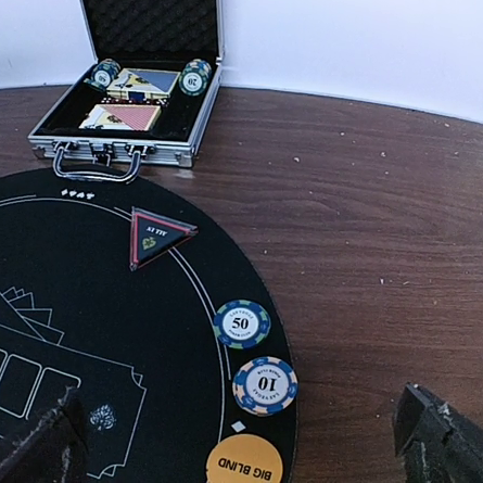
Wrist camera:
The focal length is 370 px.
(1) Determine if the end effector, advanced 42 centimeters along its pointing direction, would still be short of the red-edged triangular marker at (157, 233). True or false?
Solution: false
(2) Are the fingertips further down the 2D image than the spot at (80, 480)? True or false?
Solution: false
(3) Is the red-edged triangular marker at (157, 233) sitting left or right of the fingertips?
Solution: left
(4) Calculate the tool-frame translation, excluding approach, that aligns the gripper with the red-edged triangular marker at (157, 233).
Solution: left: 7.5 centimeters / down: 5.5 centimeters
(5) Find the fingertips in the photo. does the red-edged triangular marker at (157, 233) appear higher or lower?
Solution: higher
